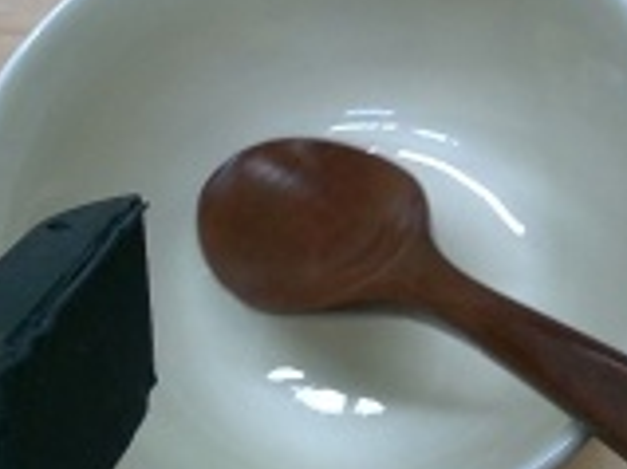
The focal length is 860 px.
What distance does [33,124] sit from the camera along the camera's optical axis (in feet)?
0.522

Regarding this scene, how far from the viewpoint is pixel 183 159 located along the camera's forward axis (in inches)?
7.39

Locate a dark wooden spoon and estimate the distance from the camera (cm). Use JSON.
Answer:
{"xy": [337, 234], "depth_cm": 15.7}

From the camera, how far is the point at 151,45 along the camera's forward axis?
6.80 inches

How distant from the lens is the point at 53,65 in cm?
16.0

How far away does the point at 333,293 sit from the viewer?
0.156 m

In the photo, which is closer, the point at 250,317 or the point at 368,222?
the point at 368,222

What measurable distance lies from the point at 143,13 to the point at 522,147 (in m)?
0.082

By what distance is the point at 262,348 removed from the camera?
0.641 feet

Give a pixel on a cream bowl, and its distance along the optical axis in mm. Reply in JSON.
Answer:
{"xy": [475, 37], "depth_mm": 172}

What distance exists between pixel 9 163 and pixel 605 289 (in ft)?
0.354

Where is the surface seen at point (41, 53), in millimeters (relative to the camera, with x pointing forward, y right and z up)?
(158, -49, 33)

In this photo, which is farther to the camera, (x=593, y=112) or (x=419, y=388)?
(x=419, y=388)

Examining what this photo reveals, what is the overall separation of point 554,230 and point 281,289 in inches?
2.27

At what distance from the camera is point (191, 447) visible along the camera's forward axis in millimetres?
167

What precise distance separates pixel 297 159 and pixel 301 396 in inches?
2.19

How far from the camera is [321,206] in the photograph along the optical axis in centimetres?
16.0

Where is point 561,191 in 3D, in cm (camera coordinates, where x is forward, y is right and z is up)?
(16.9, 5.0, 0.9)
